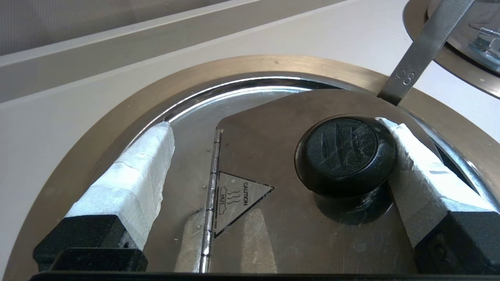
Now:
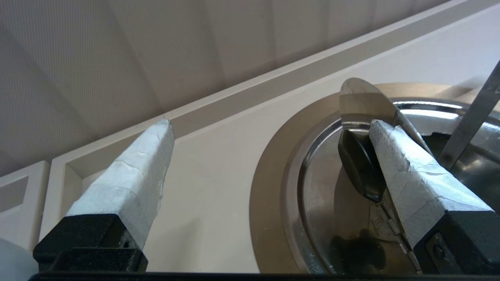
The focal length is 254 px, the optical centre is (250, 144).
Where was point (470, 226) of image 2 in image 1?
on the gripper
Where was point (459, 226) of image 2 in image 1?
on the gripper
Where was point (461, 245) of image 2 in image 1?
on the gripper
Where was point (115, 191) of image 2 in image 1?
on the gripper
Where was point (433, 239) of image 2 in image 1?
on the gripper
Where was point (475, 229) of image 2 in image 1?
on the gripper
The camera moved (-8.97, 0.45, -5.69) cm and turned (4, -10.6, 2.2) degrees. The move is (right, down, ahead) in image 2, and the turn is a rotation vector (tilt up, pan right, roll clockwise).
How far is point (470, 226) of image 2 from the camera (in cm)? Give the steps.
Same point in image 1: it moves with the camera, so can't triangulate
Estimated depth ≈ 6.9 cm
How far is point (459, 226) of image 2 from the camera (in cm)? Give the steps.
Same point in image 1: it moves with the camera, so can't triangulate
Estimated depth ≈ 6.9 cm
